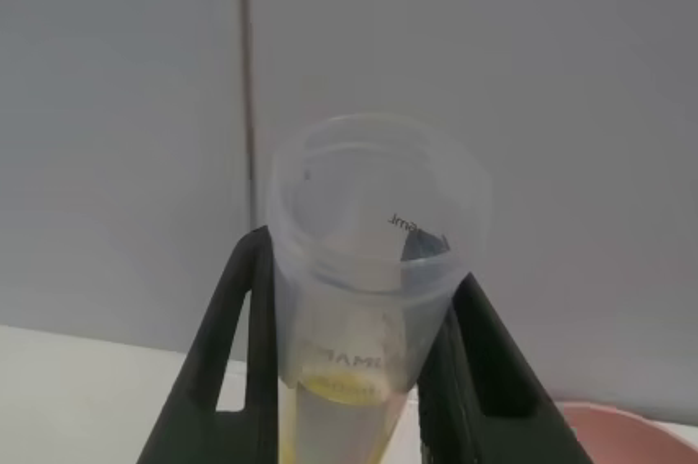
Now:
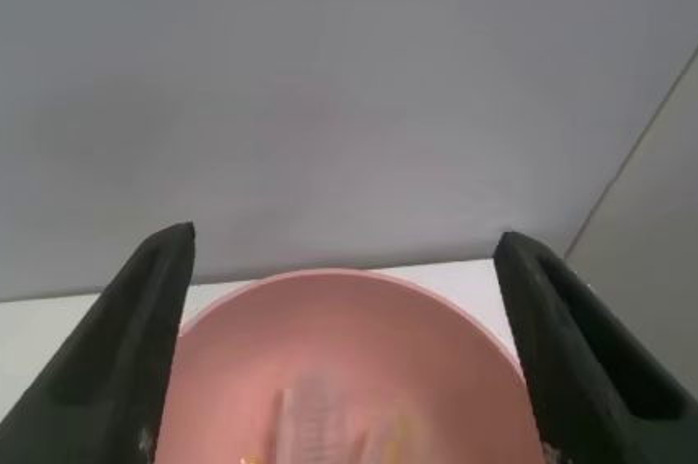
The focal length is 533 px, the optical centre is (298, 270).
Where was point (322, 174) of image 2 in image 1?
[586, 337]
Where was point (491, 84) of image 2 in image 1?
out of view
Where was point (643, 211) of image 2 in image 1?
out of view
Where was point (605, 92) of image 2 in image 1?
out of view
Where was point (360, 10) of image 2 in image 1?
[655, 242]
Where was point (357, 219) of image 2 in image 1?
[598, 374]
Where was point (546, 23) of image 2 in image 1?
out of view
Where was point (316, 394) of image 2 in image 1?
out of view
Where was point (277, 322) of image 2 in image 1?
hidden
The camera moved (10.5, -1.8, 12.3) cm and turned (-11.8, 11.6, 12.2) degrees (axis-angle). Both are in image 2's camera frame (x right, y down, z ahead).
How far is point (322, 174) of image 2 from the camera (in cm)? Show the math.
Same point in image 1: (586, 337)
Lens distortion: small
With the camera's turn undone = (586, 337) rotated by (11.8, -11.6, -12.2) degrees = (456, 180)
Disparity in x = 456 − 322 = 134 px
Pixels from centre = 456 − 298 = 158 px
Depth = (focal length × move right − pixels from centre × move ahead) ÷ disparity = (533 × 10.5 − 158 × 12.3) ÷ 134 = (5596.5 − 1943.4) ÷ 134 = 3653.1 ÷ 134 = 27.3 cm
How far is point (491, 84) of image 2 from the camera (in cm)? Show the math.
Same point in image 1: out of view, so can't triangulate
Depth ≈ 23.9 cm
